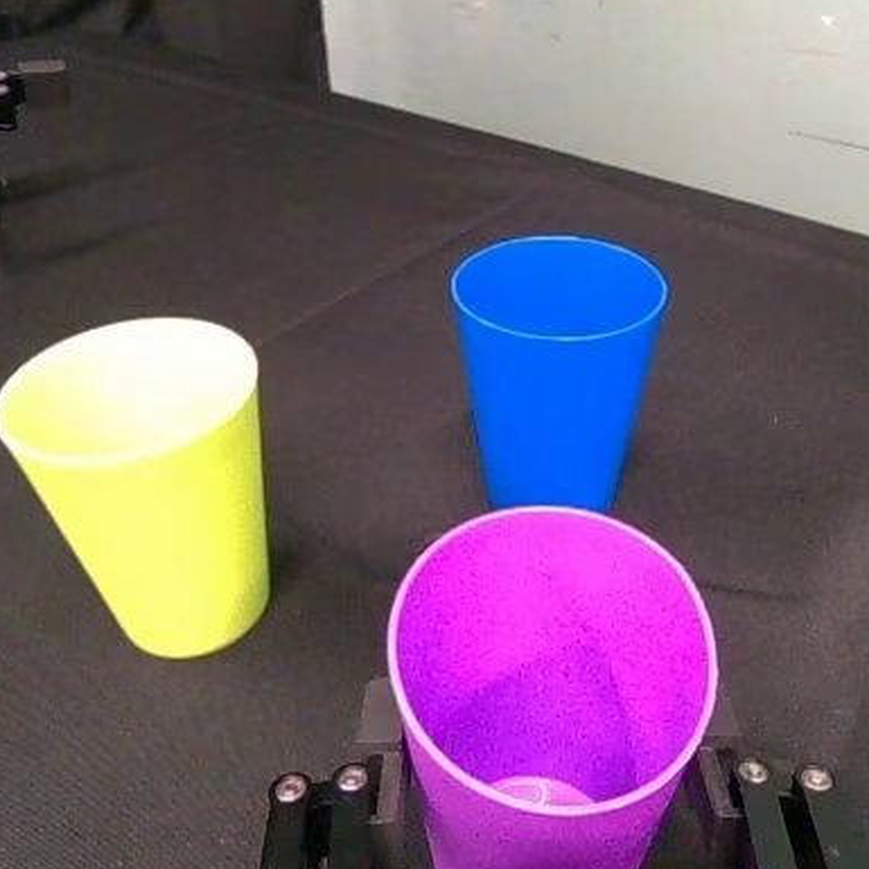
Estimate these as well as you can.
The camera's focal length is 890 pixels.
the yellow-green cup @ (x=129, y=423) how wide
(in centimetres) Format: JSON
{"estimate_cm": 5.2}

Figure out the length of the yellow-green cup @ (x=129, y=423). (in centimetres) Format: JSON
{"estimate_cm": 9.2}

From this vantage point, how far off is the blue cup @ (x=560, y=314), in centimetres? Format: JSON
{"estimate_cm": 30.2}

